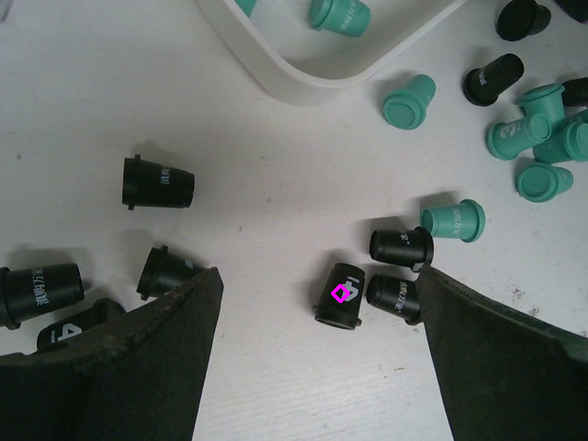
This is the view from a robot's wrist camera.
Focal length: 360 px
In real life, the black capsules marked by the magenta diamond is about 4.6 centimeters long.
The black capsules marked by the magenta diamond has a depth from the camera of 26.1 centimeters.
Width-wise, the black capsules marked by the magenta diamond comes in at 2.9 centimeters.
